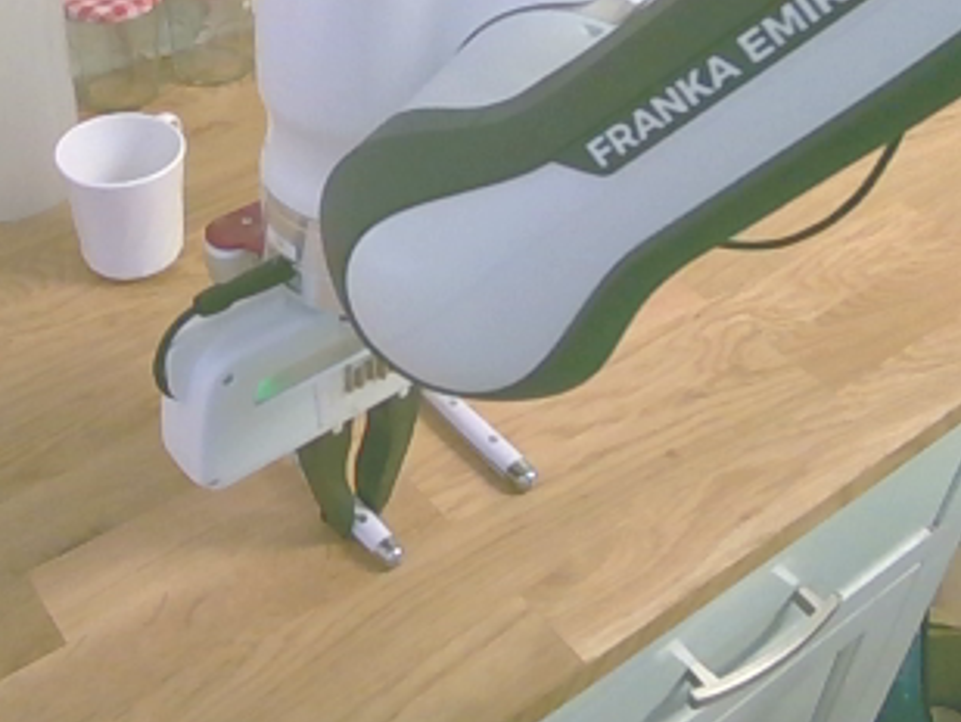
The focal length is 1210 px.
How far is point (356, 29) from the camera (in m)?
0.420
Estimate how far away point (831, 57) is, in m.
0.284
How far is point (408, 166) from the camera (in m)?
0.347
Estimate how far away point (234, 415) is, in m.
0.504
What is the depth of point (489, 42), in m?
0.402
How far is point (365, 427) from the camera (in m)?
0.612
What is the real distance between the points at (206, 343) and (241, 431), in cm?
4.6
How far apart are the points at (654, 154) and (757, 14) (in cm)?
4.3
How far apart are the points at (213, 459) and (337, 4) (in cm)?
20.3
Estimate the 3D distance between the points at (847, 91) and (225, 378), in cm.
27.5
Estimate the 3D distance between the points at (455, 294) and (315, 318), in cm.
16.8
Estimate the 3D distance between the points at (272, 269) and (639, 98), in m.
0.224
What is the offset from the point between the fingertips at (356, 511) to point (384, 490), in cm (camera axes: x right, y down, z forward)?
1.4, -1.4, -1.3
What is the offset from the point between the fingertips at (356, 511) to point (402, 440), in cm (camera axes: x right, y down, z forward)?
2.2, -4.2, -2.7
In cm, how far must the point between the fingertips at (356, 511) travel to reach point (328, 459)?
7.3
